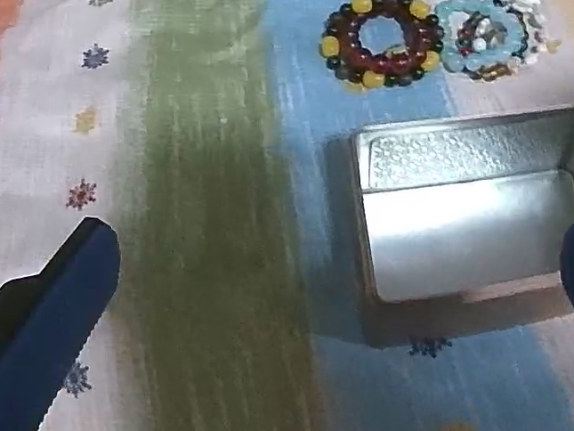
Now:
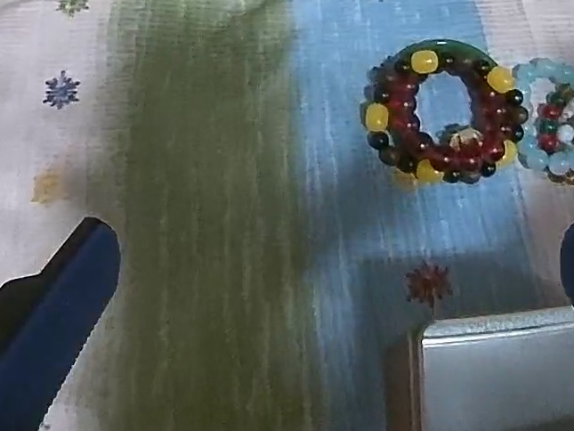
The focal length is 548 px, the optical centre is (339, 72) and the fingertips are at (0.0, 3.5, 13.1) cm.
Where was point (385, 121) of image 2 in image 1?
[337, 48]
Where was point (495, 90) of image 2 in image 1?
[417, 17]
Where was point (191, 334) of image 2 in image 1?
[196, 197]
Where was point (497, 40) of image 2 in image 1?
out of view
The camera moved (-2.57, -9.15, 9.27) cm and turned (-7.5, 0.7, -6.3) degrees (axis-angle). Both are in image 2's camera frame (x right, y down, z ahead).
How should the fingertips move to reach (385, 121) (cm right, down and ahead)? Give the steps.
Same point in image 1: (337, 48)
Lens distortion: small
Without the rotation = (337, 48) rotated by (7.5, -0.7, 6.3) degrees = (337, -25)
Parallax in y = -25 − 121 = -146 px
Pixels from centre = -25 − 72 = -97 px
Depth = (focal length × move down − pixels from centre × move ahead) / parallax = (548 × (-9.15) − (-97) × 9.27) / (-146) = (-5014.2 − (-899.19)) / (-146) = -4115.01 / (-146) = 28.2 cm
Right of the camera = (x − centre x) × depth / focal length = (385 − 339) × 28.2 / 548 = 2.4 cm
Down from the camera = (y − centre y) × depth / focal length = (121 − 72) × 28.2 / 548 = 2.5 cm
Offset = (right, down, depth) − fingertips = (2.4, 2.5, 28.2) − (0.0, 3.5, 13.1) = (2.4, -1.0, 15.1) cm
Between the fingers? no
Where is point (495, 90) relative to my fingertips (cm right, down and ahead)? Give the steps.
Same point in image 1: (417, 17)
Lens distortion: small
Without the rotation = (417, 17) rotated by (7.5, -0.7, 6.3) degrees = (421, -48)
Parallax in y = -48 − 90 = -138 px
Pixels from centre = -48 − 72 = -120 px
Depth = (focal length × move down − pixels from centre × move ahead) / parallax = (548 × (-9.15) − (-120) × 9.27) / (-138) = (-5014.2 − (-1112.4)) / (-138) = -3901.8 / (-138) = 28.3 cm
Right of the camera ≈ 8.3 cm
Down from the camera ≈ 0.9 cm
Offset = (right, down, depth) − fingertips = (8.3, 0.9, 28.3) − (0.0, 3.5, 13.1) = (8.3, -2.6, 15.2) cm
Between the fingers? no
